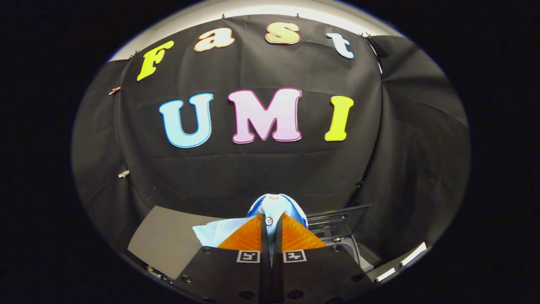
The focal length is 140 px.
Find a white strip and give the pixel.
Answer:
[405, 261]

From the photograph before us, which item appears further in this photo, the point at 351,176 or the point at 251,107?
the point at 351,176

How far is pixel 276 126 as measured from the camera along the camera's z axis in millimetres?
692

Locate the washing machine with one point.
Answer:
(337, 236)

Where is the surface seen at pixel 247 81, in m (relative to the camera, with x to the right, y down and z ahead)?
(-0.123, -0.431, 0.576)

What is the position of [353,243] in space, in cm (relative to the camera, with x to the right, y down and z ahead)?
(33.3, 40.6, 38.6)

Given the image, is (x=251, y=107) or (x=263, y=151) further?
(x=263, y=151)

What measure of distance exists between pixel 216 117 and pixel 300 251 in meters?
0.71

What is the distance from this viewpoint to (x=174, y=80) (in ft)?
1.60

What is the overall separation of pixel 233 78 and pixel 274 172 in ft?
2.08

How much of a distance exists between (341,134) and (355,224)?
582 mm

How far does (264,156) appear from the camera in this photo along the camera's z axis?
0.76 m

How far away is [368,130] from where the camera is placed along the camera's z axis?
0.75 meters

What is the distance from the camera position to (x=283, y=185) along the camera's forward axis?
85.0cm

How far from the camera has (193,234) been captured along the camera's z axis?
488 mm

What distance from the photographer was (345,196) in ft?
3.17

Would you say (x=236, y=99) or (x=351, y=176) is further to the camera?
(x=351, y=176)

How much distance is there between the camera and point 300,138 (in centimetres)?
73.4

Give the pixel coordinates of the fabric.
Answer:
(213, 234)

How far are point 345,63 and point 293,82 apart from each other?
0.40 metres

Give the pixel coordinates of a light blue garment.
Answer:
(274, 209)
